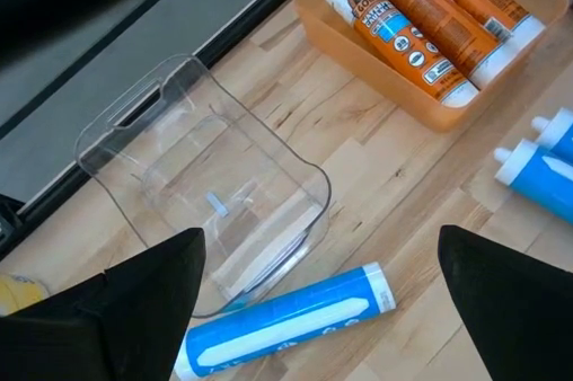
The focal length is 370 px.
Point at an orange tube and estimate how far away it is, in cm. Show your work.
Pixel: (364, 9)
Opposite edges: (384, 56), (412, 27)
Apparent span = sqrt((412 - 384)^2 + (56 - 27)^2) = 40 px
Real span: about 4.4 cm
Distance = focal length * real span / apparent span = 370 * 4.4 / 40 = 40.7 cm
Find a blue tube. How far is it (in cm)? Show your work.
Pixel: (345, 300)
Opposite edges: (271, 300), (288, 346)
Apparent span = sqrt((288 - 271)^2 + (346 - 300)^2) = 49 px
Real span: about 4.5 cm
Distance = focal length * real span / apparent span = 370 * 4.5 / 49 = 34.0 cm
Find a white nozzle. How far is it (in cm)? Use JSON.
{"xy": [540, 122], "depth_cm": 36.6}
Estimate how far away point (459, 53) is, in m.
0.407
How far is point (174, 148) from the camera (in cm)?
49.2
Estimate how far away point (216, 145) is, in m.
0.481
